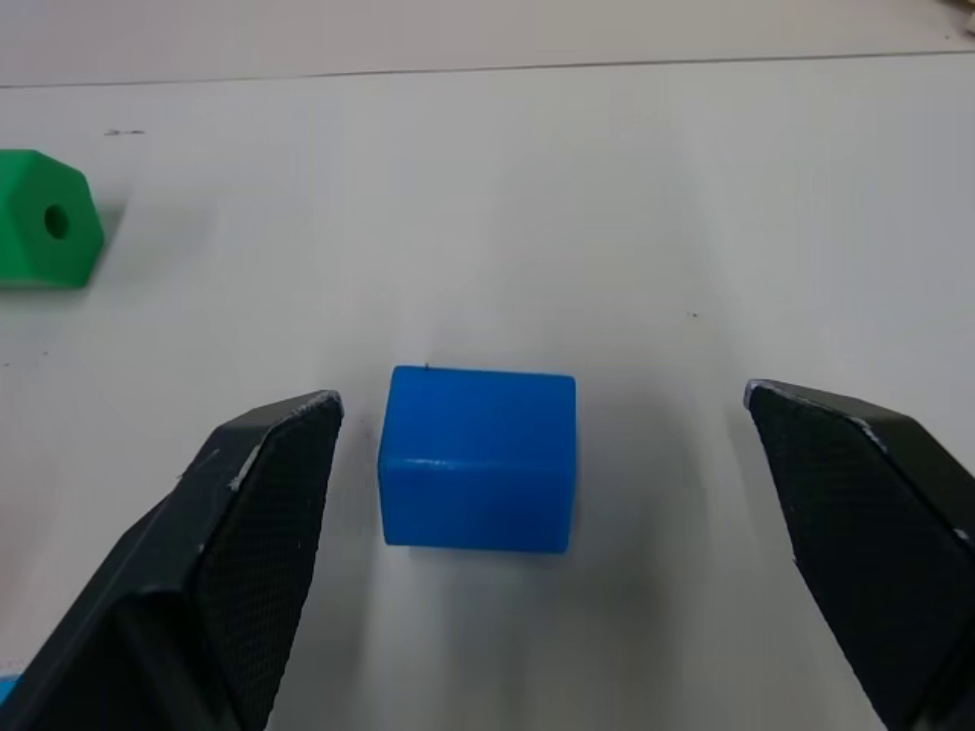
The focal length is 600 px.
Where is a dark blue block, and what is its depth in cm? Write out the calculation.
Pixel: (477, 459)
Edge pixels: (378, 453), (576, 465)
Size in pixels = √((576 − 378)² + (465 − 453)²) = 198 px
Real size ≈ 2.9 cm
Depth = focal length × real size ÷ size in pixels = 600 × 2.9 ÷ 198 = 8.8 cm
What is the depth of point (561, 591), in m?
0.102
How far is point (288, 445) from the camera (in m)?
0.078
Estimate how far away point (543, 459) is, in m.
0.086
